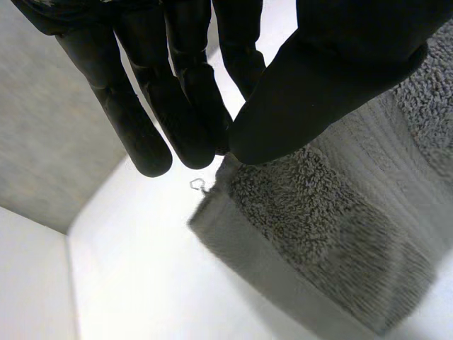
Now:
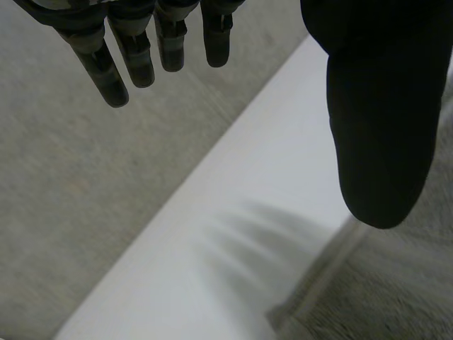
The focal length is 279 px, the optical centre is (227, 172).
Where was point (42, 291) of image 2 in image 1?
[59, 191]
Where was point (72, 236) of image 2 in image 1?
[78, 151]
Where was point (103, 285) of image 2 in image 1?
[105, 188]
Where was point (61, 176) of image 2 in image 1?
[65, 102]
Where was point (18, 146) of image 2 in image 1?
[27, 76]
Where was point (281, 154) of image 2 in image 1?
[240, 93]
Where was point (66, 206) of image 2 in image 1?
[71, 127]
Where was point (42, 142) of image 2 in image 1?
[47, 72]
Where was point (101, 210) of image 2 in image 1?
[99, 131]
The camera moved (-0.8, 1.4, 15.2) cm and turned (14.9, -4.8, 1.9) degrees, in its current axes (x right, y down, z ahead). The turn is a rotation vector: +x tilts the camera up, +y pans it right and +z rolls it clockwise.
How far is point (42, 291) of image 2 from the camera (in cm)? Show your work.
Same point in image 1: (59, 191)
Lens distortion: small
Without the rotation = (59, 191) rotated by (-14.9, 4.8, -1.9) degrees = (83, 270)
Parallax in x = 83 - 42 = 41 px
Pixels from centre = 83 - 227 = -144 px
Depth = (focal length * move right - pixels from centre * move ahead) / parallax = (279 * (-0.8) - (-144) * 15.2) / 41 = (-223.2 - (-2188.8)) / 41 = 1965.6 / 41 = 47.9 cm
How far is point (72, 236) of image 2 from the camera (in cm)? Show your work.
Same point in image 1: (78, 151)
Lens distortion: small
Without the rotation = (78, 151) rotated by (-14.9, 4.8, -1.9) degrees = (105, 228)
Parallax in x = 105 - 72 = 33 px
Pixels from centre = 105 - 227 = -122 px
Depth = (focal length * move right - pixels from centre * move ahead) / parallax = (279 * (-0.8) - (-122) * 15.2) / 33 = (-223.2 - (-1854.4)) / 33 = 1631.2 / 33 = 49.4 cm
